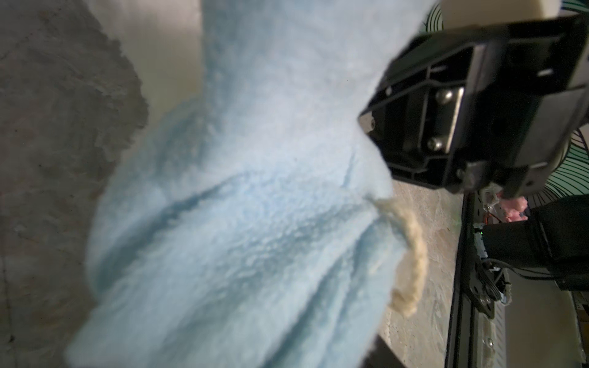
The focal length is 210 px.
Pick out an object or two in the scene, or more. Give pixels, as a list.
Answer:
- cream cord [411,254]

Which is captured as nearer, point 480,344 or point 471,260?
point 480,344

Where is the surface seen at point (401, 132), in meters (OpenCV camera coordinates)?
(0.061, -0.029, 0.112)

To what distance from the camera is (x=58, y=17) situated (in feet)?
0.43

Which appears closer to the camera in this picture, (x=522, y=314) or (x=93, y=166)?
(x=93, y=166)

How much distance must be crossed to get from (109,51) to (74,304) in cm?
14.7

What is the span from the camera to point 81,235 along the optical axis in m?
0.11

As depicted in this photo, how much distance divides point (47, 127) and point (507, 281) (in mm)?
617

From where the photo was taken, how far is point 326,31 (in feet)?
0.13

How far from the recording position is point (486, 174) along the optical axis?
97mm

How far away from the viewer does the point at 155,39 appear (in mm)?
159

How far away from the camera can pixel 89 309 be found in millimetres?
103

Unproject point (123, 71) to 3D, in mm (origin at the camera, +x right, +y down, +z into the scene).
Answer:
(-114, -75, 141)

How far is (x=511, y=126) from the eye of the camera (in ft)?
0.27

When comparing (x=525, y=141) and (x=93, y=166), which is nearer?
(x=525, y=141)

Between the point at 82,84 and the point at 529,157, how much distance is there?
0.764ft

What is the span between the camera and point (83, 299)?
10.3cm
